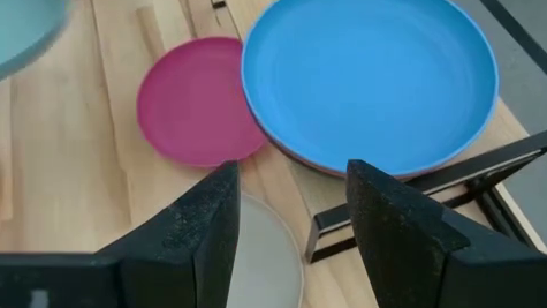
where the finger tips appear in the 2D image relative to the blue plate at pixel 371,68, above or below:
below
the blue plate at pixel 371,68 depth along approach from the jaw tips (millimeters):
226
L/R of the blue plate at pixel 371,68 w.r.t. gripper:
right
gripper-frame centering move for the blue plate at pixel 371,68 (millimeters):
right 87, then down 28
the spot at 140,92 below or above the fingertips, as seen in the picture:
above
